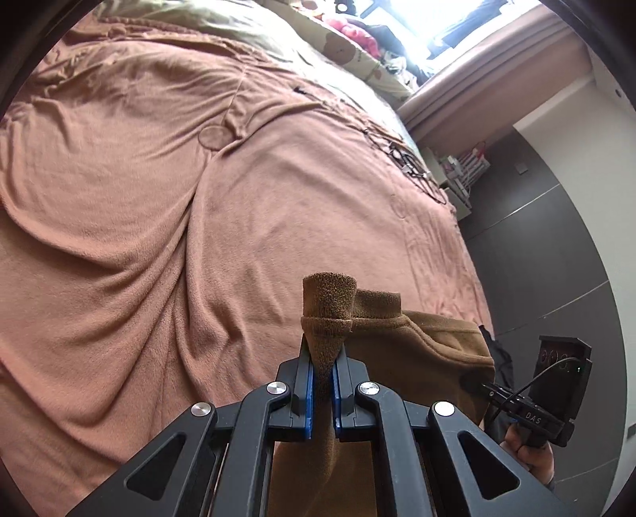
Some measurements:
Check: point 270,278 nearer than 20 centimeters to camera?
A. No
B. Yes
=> A
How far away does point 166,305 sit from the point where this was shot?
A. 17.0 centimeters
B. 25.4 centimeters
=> A
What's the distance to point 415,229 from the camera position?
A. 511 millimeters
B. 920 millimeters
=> A
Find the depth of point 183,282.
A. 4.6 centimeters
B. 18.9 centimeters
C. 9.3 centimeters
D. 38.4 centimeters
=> B
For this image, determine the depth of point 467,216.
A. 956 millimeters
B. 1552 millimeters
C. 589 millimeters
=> B
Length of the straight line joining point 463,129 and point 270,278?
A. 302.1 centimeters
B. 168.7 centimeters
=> B
